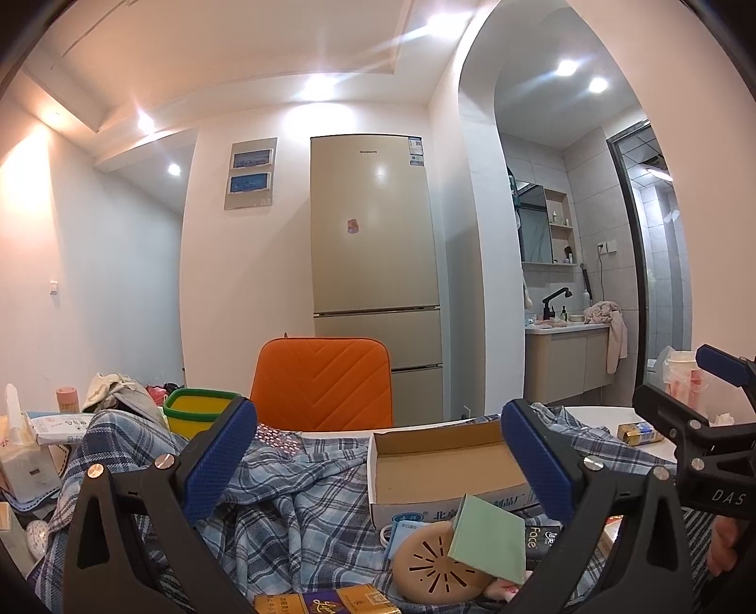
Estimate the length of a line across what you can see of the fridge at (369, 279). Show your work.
Real span ≈ 51.6 cm
Edges: (312, 282), (437, 277)
Apparent span = √((437 − 312)² + (282 − 277)²) = 125 px
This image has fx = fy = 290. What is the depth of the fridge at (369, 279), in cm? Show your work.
Distance from the camera = focal length × real span ÷ apparent span = 290 × 51.6 ÷ 125 = 119.7 cm
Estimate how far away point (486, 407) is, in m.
1.316
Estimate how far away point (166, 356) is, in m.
2.687
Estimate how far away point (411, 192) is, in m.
1.190
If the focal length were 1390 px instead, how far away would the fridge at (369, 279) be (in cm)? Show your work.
Distance from the camera = focal length × real span ÷ apparent span = 1390 × 51.6 ÷ 125 = 573.8 cm
